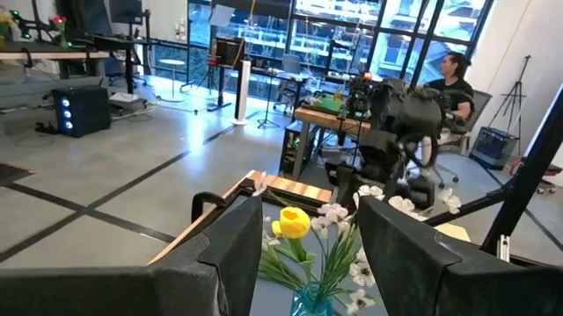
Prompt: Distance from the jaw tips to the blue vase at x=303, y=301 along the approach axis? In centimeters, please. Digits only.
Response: 25.4

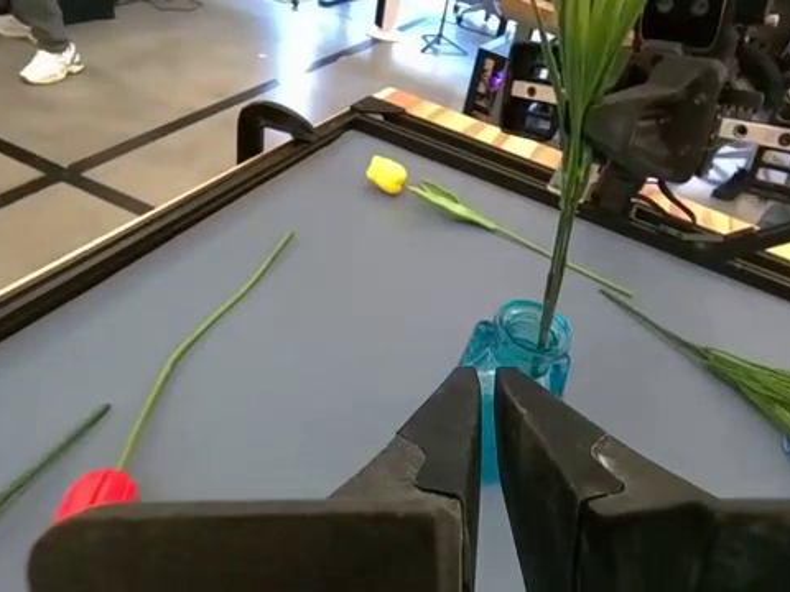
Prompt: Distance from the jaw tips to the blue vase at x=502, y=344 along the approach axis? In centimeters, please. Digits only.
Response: 18.2

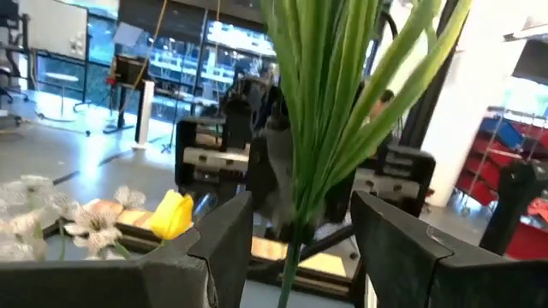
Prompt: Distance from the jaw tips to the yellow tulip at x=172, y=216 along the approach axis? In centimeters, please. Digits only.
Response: 12.5

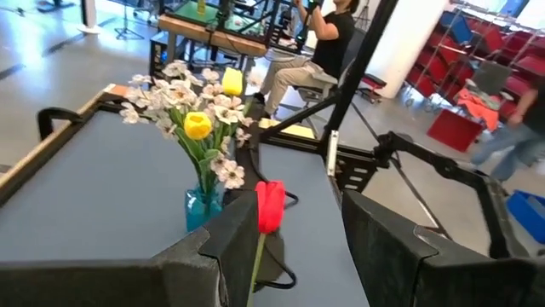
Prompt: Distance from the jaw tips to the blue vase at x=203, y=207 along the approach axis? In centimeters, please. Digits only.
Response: 35.3

